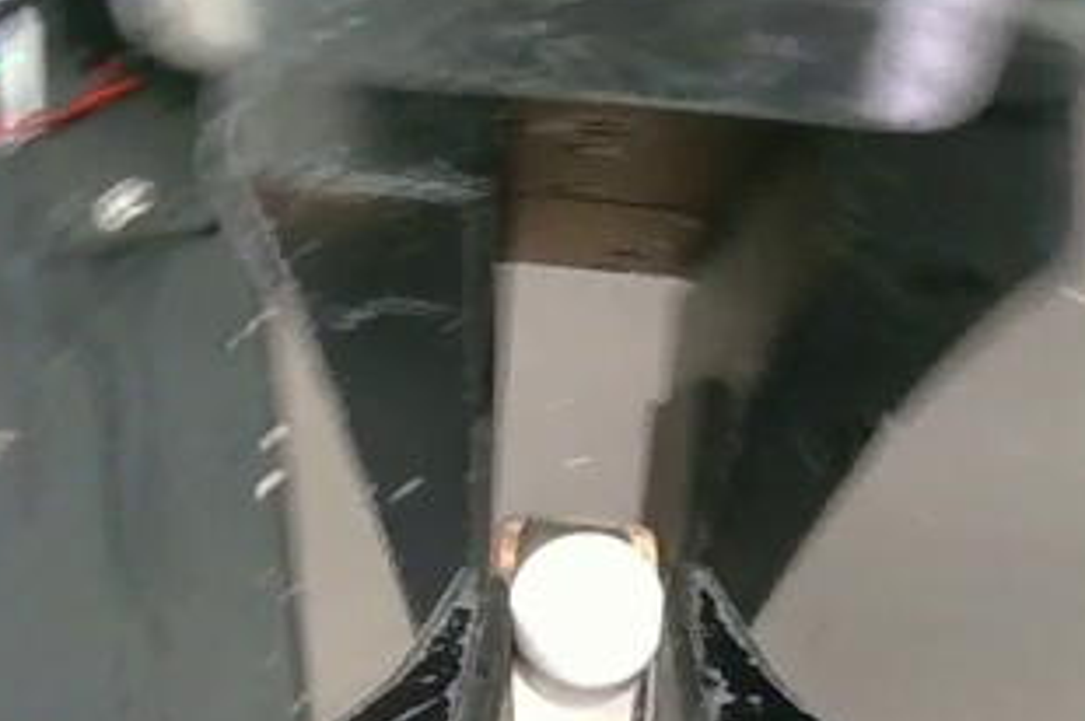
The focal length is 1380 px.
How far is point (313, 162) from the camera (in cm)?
10.7
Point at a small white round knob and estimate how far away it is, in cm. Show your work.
Position in the image: (586, 589)
Endpoints: (586, 533), (586, 687)
Size in the image = 687 - 533 = 154 px
Physical size ≈ 1.5 cm
Depth = focal length · physical size / size in the image = 1380 · 1.5 / 154 = 13.4 cm
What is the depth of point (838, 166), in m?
0.113
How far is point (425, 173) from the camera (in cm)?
10.8
